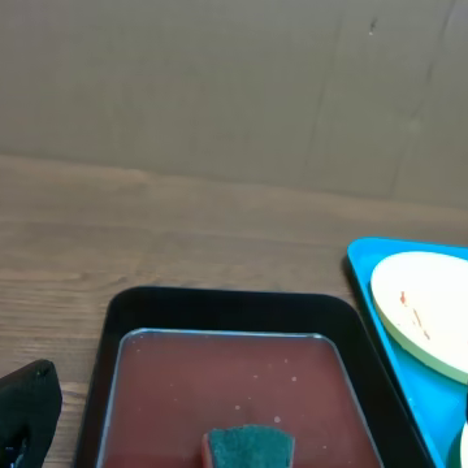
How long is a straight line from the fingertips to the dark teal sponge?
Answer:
15.9 cm
